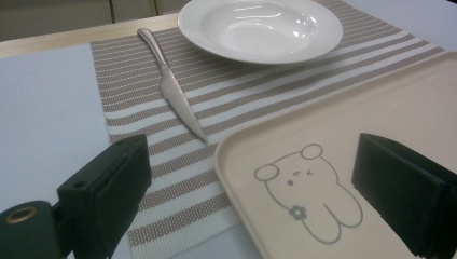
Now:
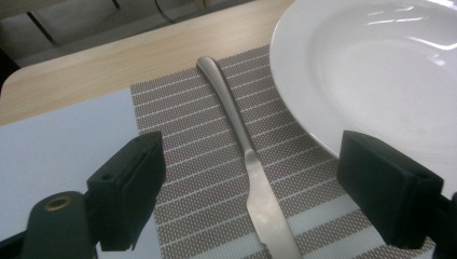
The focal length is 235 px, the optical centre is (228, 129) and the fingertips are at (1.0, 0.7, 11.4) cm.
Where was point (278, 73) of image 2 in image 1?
[184, 30]
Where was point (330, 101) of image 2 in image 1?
[216, 42]
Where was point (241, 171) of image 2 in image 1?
[159, 75]
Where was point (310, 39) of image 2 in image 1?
[204, 17]
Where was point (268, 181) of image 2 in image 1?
[175, 78]
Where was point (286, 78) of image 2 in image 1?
[188, 31]
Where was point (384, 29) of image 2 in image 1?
[245, 14]
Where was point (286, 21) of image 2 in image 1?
[186, 8]
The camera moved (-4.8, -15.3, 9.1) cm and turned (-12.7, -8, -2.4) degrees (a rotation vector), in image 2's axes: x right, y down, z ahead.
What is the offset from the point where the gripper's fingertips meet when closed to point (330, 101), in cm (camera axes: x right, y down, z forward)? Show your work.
In image 1: (216, 42)
Lens distortion: small
Corrected for the turn = (216, 42) rotated by (12.7, 8, 2.4) degrees = (255, -24)
Parallax in y = -24 − 101 = -125 px
Pixels from centre = -24 − 129 = -153 px
Depth = (focal length × move down − pixels from centre × move ahead) ÷ parallax = (235 × (-15.3) − (-153) × 9.1) ÷ (-125) = (-3595.5 − (-1392.3)) ÷ (-125) = -2203.2 ÷ (-125) = 17.6 cm
Right of the camera = (x − centre x) × depth ÷ focal length = (330 − 228) × 17.6 ÷ 235 = 7.6 cm
Down from the camera = (y − centre y) × depth ÷ focal length = (101 − 129) × 17.6 ÷ 235 = -2.1 cm
From the fingertips = (right, down, depth) − fingertips = (7.6, -2.1, 17.6) − (1.0, 0.7, 11.4) = (6.6, -2.8, 6.2) cm
Is that point where the fingertips would close? no
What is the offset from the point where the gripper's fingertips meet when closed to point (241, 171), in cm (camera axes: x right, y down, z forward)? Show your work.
In image 1: (159, 75)
Lens distortion: small
Corrected for the turn = (159, 75) rotated by (12.7, 8, 2.4) degrees = (193, 16)
Parallax in y = 16 − 171 = -155 px
Pixels from centre = 16 − 129 = -113 px
Depth = (focal length × move down − pixels from centre × move ahead) ÷ parallax = (235 × (-15.3) − (-113) × 9.1) ÷ (-155) = (-3595.5 − (-1028.3)) ÷ (-155) = -2567.2 ÷ (-155) = 16.6 cm
Right of the camera = (x − centre x) × depth ÷ focal length = (241 − 228) × 16.6 ÷ 235 = 0.9 cm
Down from the camera = (y − centre y) × depth ÷ focal length = (171 − 129) × 16.6 ÷ 235 = 3.0 cm
From the fingertips = (right, down, depth) − fingertips = (0.9, 3.0, 16.6) − (1.0, 0.7, 11.4) = (-0.1, 2.3, 5.2) cm
Is that point where the fingertips would close? no
